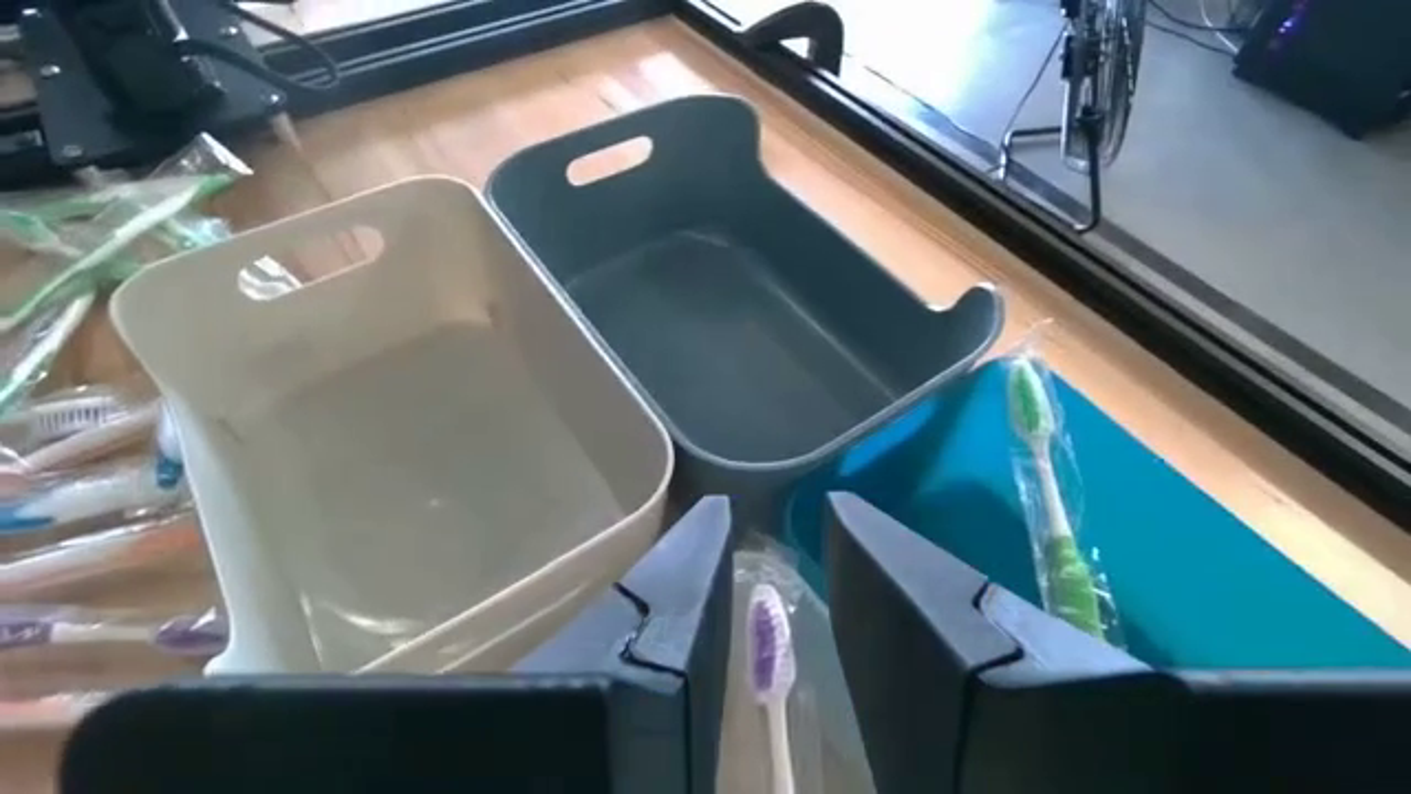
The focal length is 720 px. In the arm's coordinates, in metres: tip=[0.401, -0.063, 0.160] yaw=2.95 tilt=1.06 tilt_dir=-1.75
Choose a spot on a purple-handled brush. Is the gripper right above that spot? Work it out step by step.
Purple-handled brush: at (772, 640)
Where the gripper would land: (770, 732)
Offset right in the picture ≈ 0.001 m
Offset up in the picture ≈ 0.021 m
Picture right, in the arm's axes = (cos(yaw), sin(yaw)) = (cos(2.95), sin(2.95)) = (-0.982, 0.190)
Picture up, in the arm's axes = (-sin(yaw), cos(yaw)) = (-0.190, -0.982)
Move = offset right × picture right + offset up × picture up = 0.001 × (-0.982, 0.190) + 0.021 × (-0.190, -0.982) = (-0.005, -0.020) m
New position = tip + move = (0.401, -0.063) + (-0.005, -0.020) = (0.396, -0.083) m
Length of the move = √((-0.005)² + (-0.020)²) = 0.021 m
Lined up (within 0.02 m)? 0.021 ≥ 0.02, so no
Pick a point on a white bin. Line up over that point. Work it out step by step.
White bin: at (428, 448)
Where the gripper would land: (770, 732)
Offset right in the picture ≈ -0.142 m
Offset up in the picture ≈ 0.126 m
Picture right, in the arm's axes = (cos(yaw), sin(yaw)) = (cos(2.95), sin(2.95)) = (-0.982, 0.190)
Picture up, in the arm's axes = (-sin(yaw), cos(yaw)) = (-0.190, -0.982)
Move = offset right × picture right + offset up × picture up = -0.142 × (-0.982, 0.190) + 0.126 × (-0.190, -0.982) = (0.116, -0.151) m
New position = tip + move = (0.401, -0.063) + (0.116, -0.151) = (0.517, -0.214) m
Length of the move = √(0.116² + (-0.151)²) = 0.190 m
Lined up before the move (within 0.02 m)? 0.190 ≥ 0.02, so no
